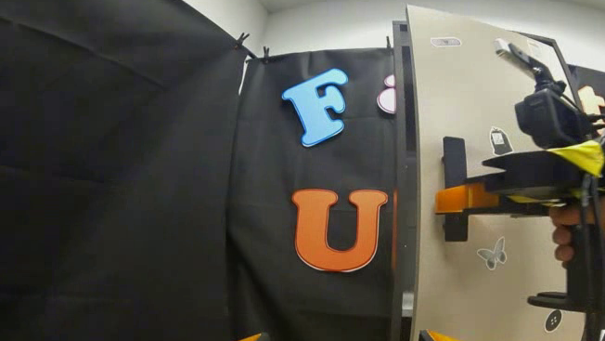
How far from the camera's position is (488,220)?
345 mm

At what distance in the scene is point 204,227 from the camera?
0.950 metres

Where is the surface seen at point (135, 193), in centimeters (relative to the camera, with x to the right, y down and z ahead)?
(-49.3, 6.0, 77.4)

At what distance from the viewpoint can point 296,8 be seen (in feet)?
7.166

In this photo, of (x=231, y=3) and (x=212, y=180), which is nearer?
(x=212, y=180)

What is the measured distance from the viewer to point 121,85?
0.726 meters

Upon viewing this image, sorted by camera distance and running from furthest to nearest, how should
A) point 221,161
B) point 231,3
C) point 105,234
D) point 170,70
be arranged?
point 231,3 > point 221,161 > point 170,70 > point 105,234

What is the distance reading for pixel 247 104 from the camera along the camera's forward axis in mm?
1223

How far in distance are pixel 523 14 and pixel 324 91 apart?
1.685m

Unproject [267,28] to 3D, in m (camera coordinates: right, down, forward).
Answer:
(-0.335, -1.343, 2.216)

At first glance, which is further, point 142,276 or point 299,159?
point 299,159

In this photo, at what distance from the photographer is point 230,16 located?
6.022 ft

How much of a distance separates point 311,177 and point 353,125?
26.5 cm

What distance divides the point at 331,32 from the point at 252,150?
1358 millimetres

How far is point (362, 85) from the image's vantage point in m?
1.130

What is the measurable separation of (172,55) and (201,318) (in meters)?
0.998

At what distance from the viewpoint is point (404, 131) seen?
47.3 centimetres
